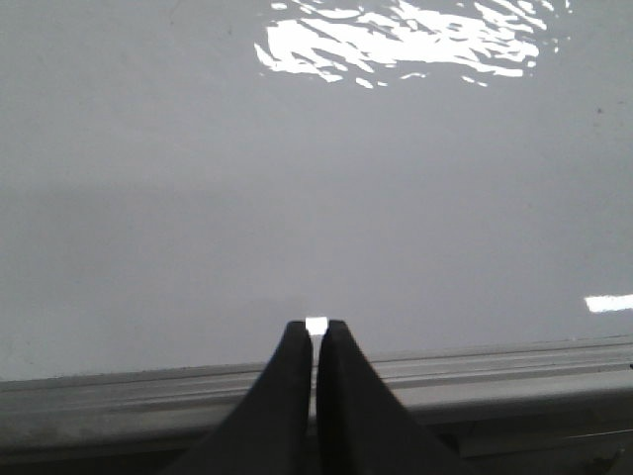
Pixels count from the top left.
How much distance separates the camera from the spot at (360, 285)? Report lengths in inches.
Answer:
6.6 inches
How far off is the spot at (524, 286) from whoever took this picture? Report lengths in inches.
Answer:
6.8 inches
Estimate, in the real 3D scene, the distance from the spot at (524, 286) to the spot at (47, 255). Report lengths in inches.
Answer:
6.3 inches
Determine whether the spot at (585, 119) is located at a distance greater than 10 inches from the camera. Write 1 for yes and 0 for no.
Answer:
0
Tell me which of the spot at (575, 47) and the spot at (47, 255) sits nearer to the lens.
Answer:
The spot at (47, 255)
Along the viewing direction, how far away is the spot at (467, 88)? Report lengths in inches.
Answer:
7.4 inches
